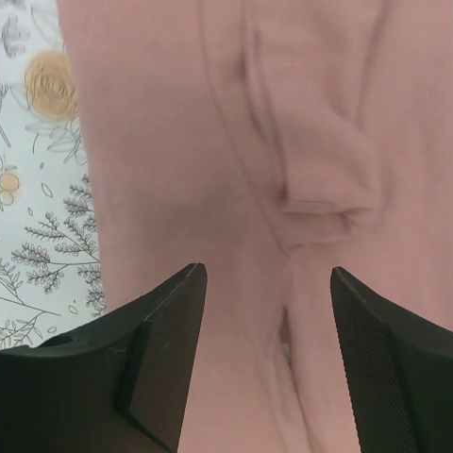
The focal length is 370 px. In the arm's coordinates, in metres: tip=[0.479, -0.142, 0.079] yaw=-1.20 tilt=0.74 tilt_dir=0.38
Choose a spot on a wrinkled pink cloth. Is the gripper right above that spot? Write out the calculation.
Wrinkled pink cloth: at (274, 141)
Going straight down, the gripper lands at: (267, 243)
Gap right in the picture ~ 0.004 m
Gap up in the picture ~ 0.060 m
Picture right, in the arm's axes = (cos(yaw), sin(yaw)) = (cos(-1.20), sin(-1.20)) = (0.362, -0.932)
Picture up, in the arm's axes = (-sin(yaw), cos(yaw)) = (0.932, 0.362)
Move = gap right * picture right + gap up * picture up = 0.004 * (0.362, -0.932) + 0.060 * (0.932, 0.362) = (0.057, 0.018) m
New position = tip + move = (0.479, -0.142) + (0.057, 0.018) = (0.536, -0.124) m
Length of the move = sqrt(0.057**2 + 0.018**2) = 0.060 m
Lined up (within 0.02 m)? 0.060 >= 0.02, so no
